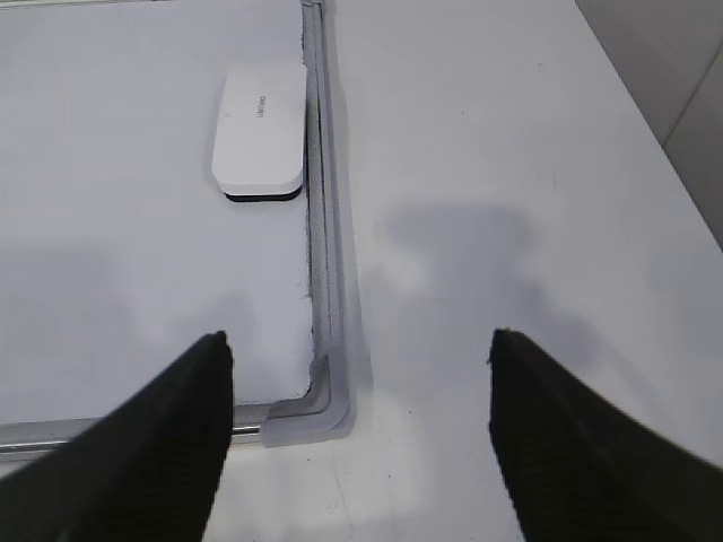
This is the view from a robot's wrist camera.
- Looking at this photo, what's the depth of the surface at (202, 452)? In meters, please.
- 0.097 meters
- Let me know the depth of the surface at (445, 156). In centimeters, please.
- 42.6 centimeters
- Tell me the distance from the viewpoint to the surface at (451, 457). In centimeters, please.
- 29.6 centimeters
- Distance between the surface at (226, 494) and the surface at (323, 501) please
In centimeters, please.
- 5.0 centimeters
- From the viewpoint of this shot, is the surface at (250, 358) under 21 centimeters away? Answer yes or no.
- no
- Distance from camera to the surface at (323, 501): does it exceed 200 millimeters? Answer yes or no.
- yes
